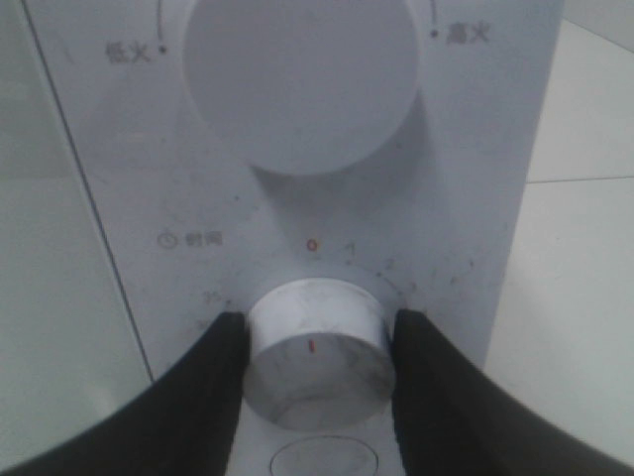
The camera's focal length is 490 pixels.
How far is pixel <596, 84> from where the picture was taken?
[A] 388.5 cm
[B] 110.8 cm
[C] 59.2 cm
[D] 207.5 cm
C
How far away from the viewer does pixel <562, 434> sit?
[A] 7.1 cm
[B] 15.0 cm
A
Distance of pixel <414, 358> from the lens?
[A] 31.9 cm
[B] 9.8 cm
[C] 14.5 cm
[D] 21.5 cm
B
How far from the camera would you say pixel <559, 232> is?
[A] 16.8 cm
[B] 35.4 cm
B
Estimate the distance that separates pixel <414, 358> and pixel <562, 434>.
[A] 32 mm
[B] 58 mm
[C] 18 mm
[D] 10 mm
A
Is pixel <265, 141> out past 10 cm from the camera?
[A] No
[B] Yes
A
